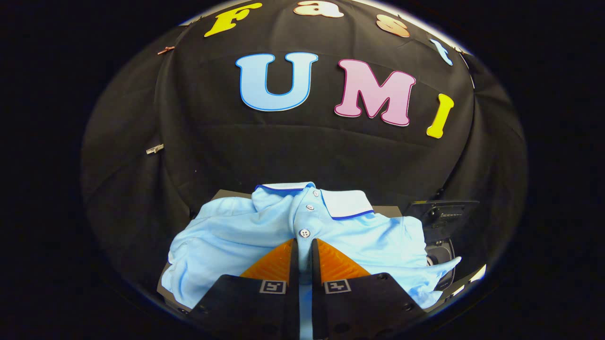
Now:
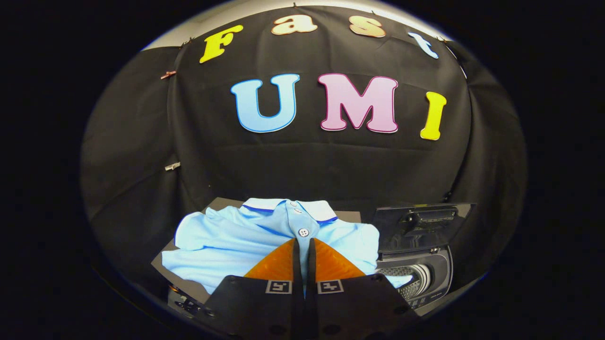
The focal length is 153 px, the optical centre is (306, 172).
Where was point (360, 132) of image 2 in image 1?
[373, 122]
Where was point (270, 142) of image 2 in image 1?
[274, 123]
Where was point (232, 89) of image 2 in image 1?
[238, 62]
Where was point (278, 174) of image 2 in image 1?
[278, 159]
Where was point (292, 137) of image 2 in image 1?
[301, 119]
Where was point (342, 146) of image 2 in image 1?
[352, 133]
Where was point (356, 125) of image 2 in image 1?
[371, 114]
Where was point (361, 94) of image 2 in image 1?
[380, 85]
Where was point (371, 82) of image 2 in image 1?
[391, 75]
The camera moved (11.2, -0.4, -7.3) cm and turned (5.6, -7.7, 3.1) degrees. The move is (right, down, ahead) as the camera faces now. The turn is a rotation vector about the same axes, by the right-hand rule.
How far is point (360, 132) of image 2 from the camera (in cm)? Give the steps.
Match in image 1: (373, 122)
Lens distortion: too large to triangulate
Depth ≈ 64.7 cm
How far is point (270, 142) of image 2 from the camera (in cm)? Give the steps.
Match in image 1: (274, 123)
Lens distortion: too large to triangulate
Depth ≈ 71.0 cm
